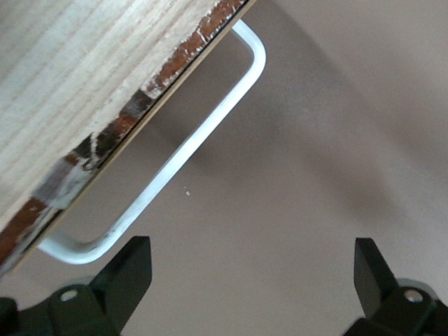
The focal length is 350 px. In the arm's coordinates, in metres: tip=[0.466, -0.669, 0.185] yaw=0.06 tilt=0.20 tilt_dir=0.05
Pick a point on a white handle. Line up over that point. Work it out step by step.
White handle: pixel (62, 246)
Spot straight below the gripper: (227, 169)
Error right in the image: about -0.098 m
Error up in the image: about -0.003 m
Image right, in the arm's axes = (cos(yaw), sin(yaw)) = (cos(0.06), sin(0.06)) = (0.998, 0.060)
Image up, in the arm's axes = (-sin(yaw), cos(yaw)) = (-0.060, 0.998)
Move = error right * image right + error up * image up = -0.098 * (0.998, 0.060) + (-0.003) * (-0.060, 0.998) = (-0.098, -0.009) m
New position = tip + move = (0.466, -0.669) + (-0.098, -0.009) = (0.368, -0.678) m
Length of the move = sqrt((-0.098)^2 + (-0.009)^2) = 0.098 m
Lined up already (within 0.02 m)? 0.098 >= 0.02, so no
